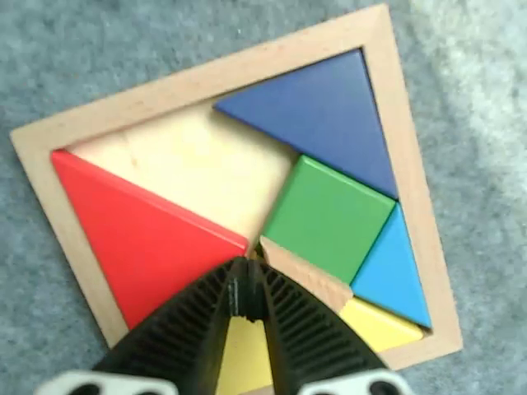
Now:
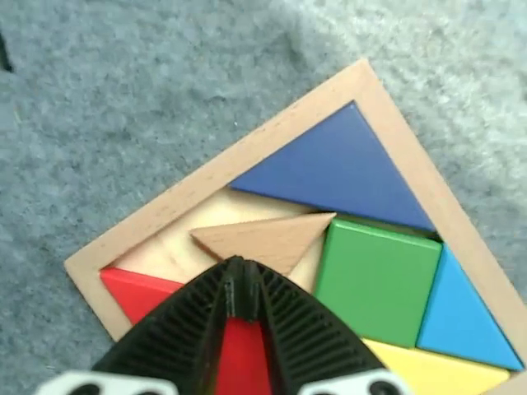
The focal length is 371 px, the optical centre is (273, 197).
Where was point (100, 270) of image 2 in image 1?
[52, 151]
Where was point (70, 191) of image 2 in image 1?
[35, 49]
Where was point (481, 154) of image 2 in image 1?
[458, 135]
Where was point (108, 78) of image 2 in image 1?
out of view
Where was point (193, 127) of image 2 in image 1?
[193, 19]
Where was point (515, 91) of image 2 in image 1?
[507, 85]
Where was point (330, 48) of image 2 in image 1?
out of view
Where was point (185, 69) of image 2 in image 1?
out of view
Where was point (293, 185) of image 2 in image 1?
[280, 115]
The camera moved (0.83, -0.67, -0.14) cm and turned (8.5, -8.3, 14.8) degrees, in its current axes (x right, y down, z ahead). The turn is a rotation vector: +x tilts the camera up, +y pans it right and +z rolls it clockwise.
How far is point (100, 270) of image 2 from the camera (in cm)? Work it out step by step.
Match in image 1: (52, 151)
Lens distortion: small
With the camera's turn undone = (52, 151) rotated by (-8.5, 8.3, -14.8) degrees = (121, 254)
Parallax in x = 121 - 100 = 21 px
Pixels from centre = 121 - 273 = -152 px
Depth = (focal length * move right - pixels from centre * move ahead) / parallax = (371 * 0.83 - (-152) * (-0.14)) / 21 = (307.93 - 21.28) / 21 = 286.65 / 21 = 13.6 cm
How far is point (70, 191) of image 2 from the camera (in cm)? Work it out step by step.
Match in image 1: (35, 49)
Lens distortion: small
With the camera's turn undone = (35, 49) rotated by (-8.5, 8.3, -14.8) degrees = (92, 169)
Parallax in x = 92 - 70 = 22 px
Pixels from centre = 92 - 273 = -181 px
Depth = (focal length * move right - pixels from centre * move ahead) / parallax = (371 * 0.83 - (-181) * (-0.14)) / 22 = (307.93 - 25.34) / 22 = 282.59 / 22 = 12.8 cm
